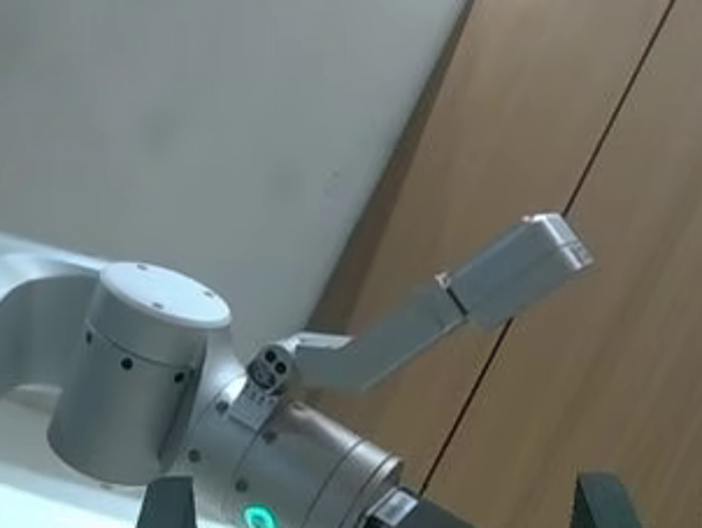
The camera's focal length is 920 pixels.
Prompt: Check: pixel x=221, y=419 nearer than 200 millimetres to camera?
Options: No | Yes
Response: No

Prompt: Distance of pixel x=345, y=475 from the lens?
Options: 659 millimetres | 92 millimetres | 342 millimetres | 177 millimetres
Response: 342 millimetres

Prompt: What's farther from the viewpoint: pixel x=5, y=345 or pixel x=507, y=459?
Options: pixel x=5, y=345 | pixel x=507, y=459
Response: pixel x=507, y=459

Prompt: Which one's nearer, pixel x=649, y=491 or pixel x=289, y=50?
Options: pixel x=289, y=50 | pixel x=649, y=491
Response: pixel x=649, y=491

